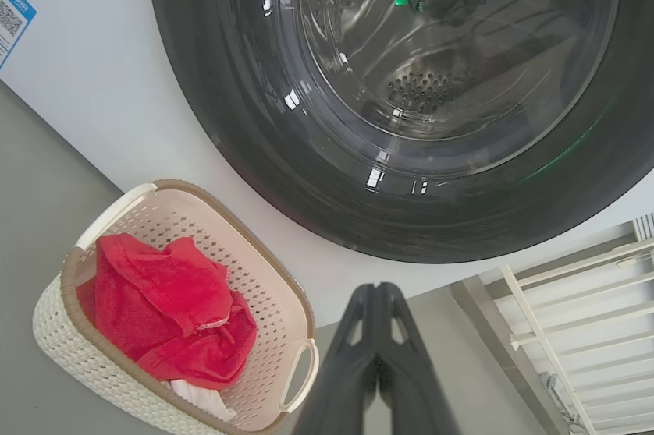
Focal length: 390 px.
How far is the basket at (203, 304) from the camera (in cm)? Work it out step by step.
Real span ≈ 23.0 cm
Endpoints: (120, 408), (256, 239)
Span in the image = √((256 - 120)² + (408 - 239)²) = 217 px
Distance = focal length · real span / span in the image = 390 · 23.0 / 217 = 41.3 cm
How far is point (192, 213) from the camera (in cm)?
46.4
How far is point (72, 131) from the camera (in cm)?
43.6
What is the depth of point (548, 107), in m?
0.36
